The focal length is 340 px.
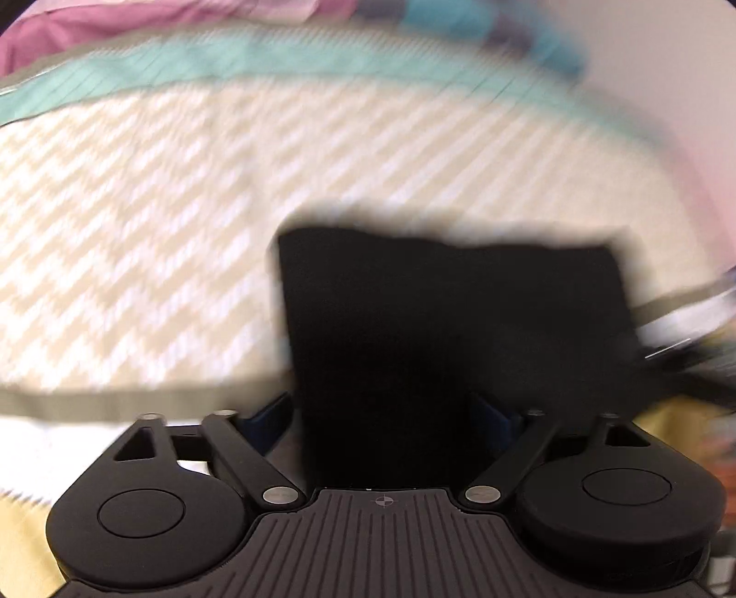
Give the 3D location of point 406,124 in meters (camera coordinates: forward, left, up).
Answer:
(0.293, -0.026, 0.178)

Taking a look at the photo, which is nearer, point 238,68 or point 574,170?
point 238,68

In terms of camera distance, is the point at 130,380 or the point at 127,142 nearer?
the point at 130,380

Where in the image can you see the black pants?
[451,299]

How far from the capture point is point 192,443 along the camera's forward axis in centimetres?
8.3

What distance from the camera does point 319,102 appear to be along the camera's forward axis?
0.900 feet

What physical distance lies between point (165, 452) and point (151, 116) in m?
0.303

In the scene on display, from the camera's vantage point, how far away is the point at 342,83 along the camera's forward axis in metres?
0.288

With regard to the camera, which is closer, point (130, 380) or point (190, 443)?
point (190, 443)

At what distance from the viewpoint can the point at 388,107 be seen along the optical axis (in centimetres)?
29.4

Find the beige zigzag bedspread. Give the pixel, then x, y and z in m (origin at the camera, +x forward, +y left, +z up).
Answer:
(137, 229), at (0.193, 0.171, 0.058)

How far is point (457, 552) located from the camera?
4.6 cm

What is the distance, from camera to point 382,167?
26.8 cm

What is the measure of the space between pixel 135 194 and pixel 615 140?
0.652 metres

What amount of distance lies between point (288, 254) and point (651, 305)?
383 mm

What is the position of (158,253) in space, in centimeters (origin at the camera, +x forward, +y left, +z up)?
(19.3, 14.8, 3.9)

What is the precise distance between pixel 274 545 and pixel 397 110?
34.6 cm

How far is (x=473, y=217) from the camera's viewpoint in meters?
0.273

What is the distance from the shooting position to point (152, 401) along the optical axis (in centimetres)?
16.2
